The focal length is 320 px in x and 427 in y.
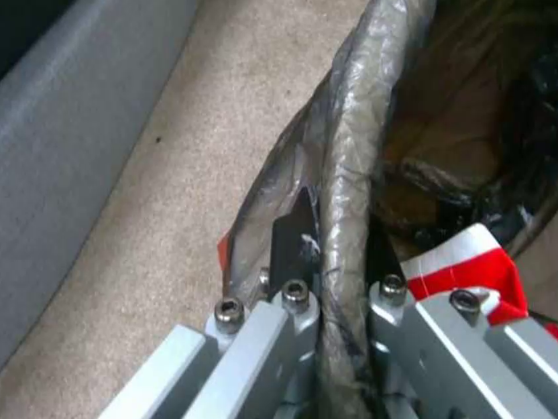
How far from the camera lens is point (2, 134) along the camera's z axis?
13.03 inches

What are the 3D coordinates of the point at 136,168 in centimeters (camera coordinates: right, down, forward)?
(-23.6, -5.2, 53.9)

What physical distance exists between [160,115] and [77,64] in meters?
0.191

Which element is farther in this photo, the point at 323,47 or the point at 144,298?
the point at 323,47

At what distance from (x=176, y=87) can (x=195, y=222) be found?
0.235 metres

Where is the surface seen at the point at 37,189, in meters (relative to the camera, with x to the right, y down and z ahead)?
(-0.287, -0.017, 0.382)

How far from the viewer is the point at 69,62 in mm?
388

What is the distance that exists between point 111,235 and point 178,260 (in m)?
0.114

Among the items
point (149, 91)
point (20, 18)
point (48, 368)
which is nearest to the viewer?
point (20, 18)

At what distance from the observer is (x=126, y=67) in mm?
490

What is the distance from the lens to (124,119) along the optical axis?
1.673 feet

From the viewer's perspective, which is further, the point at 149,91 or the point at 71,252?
the point at 149,91

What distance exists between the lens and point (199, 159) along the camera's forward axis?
1.776ft

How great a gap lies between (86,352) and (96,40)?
305 mm

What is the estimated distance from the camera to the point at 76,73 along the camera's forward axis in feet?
1.307

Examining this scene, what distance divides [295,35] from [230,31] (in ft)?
0.449

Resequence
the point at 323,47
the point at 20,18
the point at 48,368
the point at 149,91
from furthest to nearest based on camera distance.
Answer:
the point at 323,47, the point at 149,91, the point at 48,368, the point at 20,18

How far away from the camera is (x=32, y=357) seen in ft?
1.368

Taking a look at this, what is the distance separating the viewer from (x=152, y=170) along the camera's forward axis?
53.6 cm

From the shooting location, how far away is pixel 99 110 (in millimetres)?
451

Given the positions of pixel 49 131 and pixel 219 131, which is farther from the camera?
pixel 219 131

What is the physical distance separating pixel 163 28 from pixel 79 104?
213 mm

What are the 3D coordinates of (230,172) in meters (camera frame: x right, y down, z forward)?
(-0.078, -0.045, 0.528)
